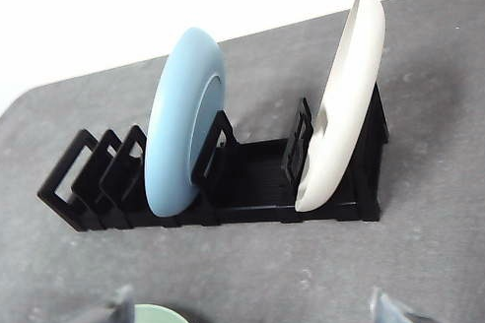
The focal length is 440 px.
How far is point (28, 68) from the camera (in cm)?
97.6
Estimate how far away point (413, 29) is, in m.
0.595
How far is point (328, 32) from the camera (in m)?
0.676
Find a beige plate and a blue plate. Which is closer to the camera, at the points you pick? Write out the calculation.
Beige plate: pixel (347, 100), depth ≈ 31.0 cm
Blue plate: pixel (183, 118), depth ≈ 39.2 cm
Comparison: 31.0 < 39.2
Answer: beige plate
